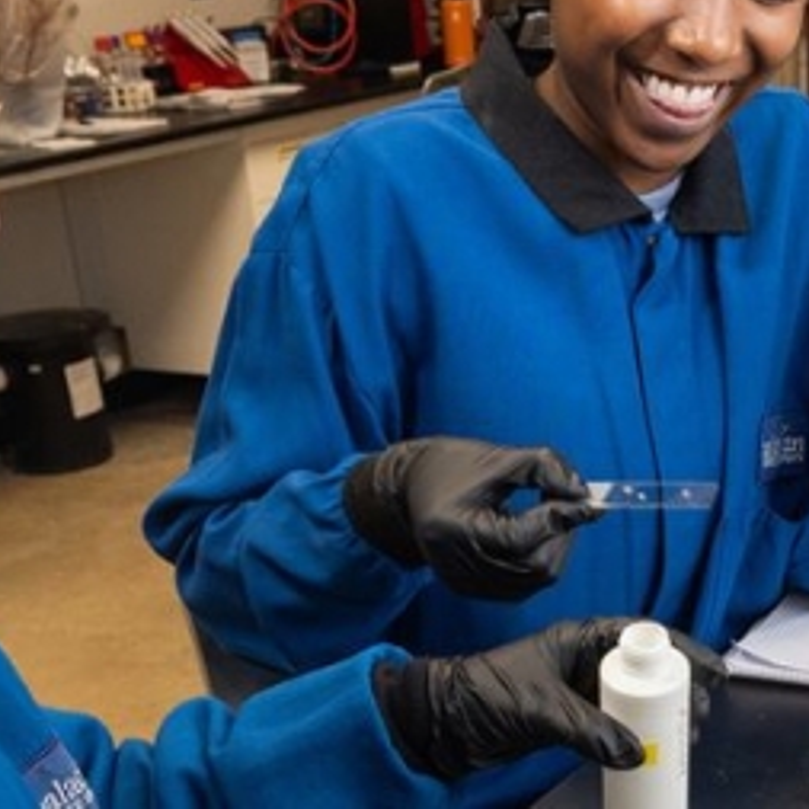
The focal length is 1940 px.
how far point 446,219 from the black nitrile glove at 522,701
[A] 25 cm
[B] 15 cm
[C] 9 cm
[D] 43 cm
A
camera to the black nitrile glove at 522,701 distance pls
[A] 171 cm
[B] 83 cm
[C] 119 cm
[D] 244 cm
B
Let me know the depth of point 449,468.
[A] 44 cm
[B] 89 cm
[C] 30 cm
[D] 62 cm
B
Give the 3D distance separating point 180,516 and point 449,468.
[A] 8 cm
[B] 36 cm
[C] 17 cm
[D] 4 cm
C
